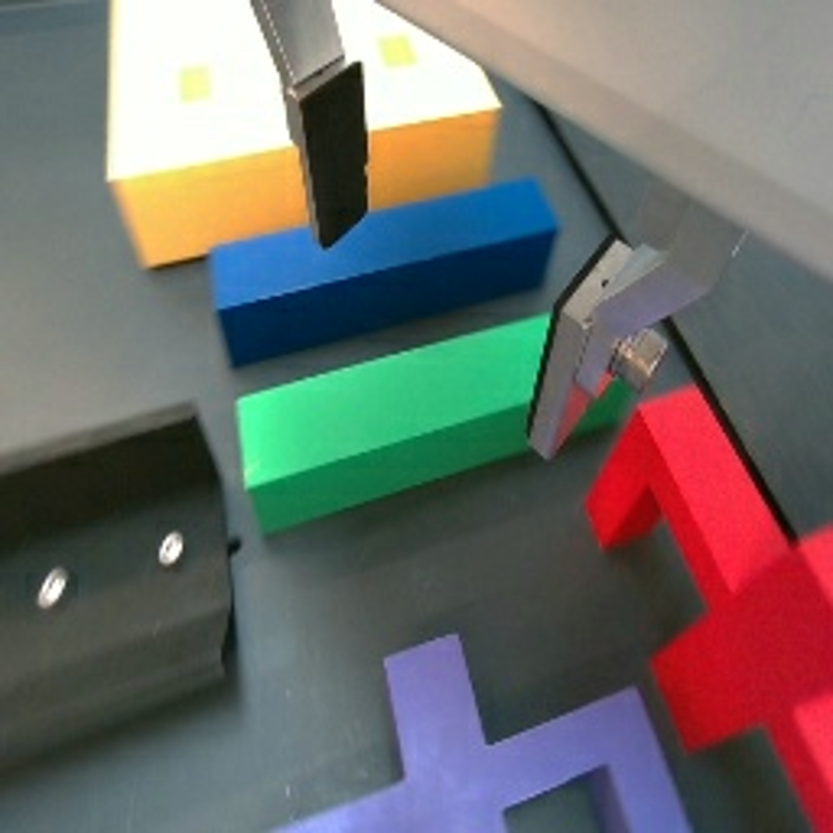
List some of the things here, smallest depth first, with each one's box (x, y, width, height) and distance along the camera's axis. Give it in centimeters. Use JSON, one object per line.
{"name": "red plastic shape", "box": [586, 387, 247, 443], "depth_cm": 16.9}
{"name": "purple plastic shape", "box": [283, 638, 407, 195], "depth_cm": 17.9}
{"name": "green rectangular block", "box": [238, 316, 390, 218], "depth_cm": 23.2}
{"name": "blue rectangular block", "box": [208, 179, 348, 185], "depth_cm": 26.5}
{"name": "yellow box", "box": [107, 0, 394, 267], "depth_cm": 28.4}

